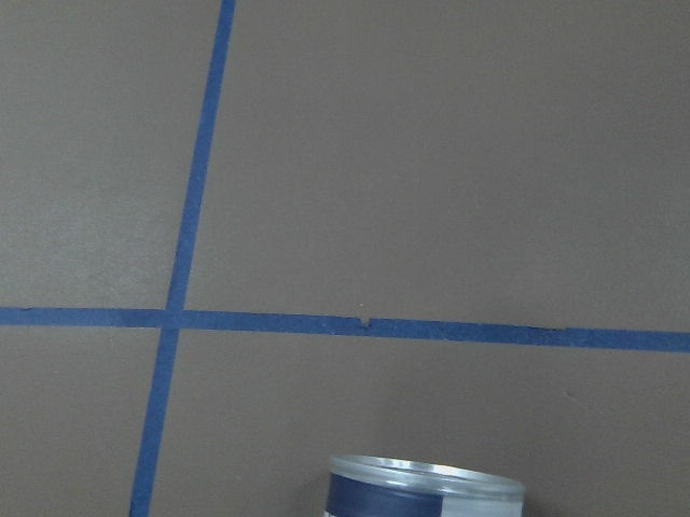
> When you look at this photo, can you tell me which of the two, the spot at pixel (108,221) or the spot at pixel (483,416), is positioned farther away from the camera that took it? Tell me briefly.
The spot at pixel (108,221), by depth.
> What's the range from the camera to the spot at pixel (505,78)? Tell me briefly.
Depth: 0.308 meters.
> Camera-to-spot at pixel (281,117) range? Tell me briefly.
Depth: 0.308 meters.
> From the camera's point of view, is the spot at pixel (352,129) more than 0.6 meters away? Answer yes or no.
No.
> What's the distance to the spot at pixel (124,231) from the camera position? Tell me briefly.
Somewhere near 0.289 meters.
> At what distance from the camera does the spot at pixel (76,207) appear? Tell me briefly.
About 0.296 meters.
